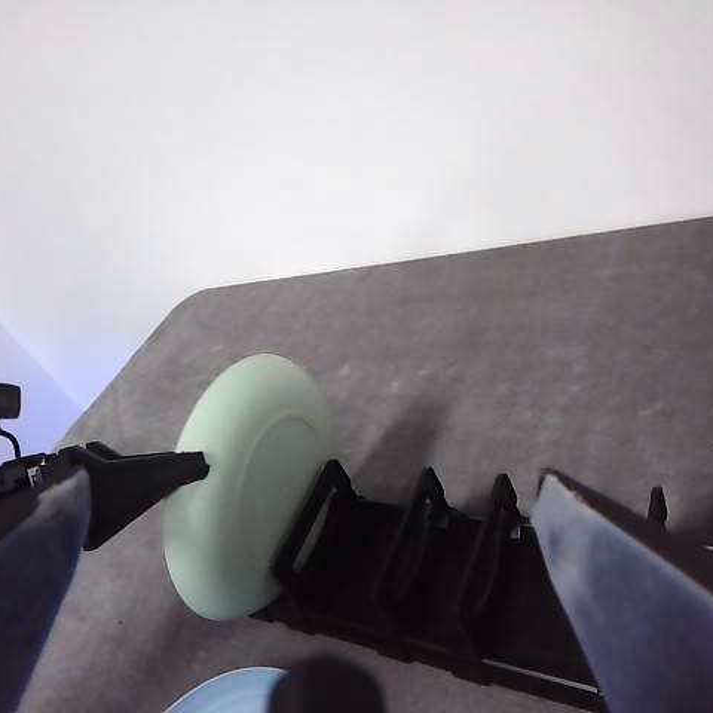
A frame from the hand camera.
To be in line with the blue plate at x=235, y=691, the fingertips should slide 57 millimetres to the left.
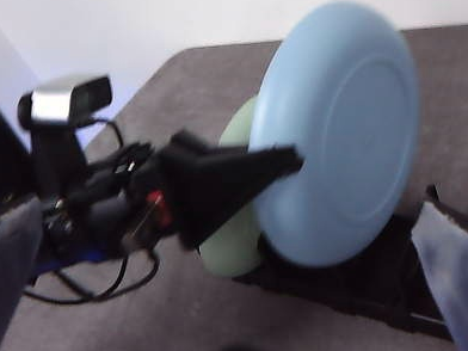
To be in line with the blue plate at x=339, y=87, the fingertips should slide 72 millimetres to the right.
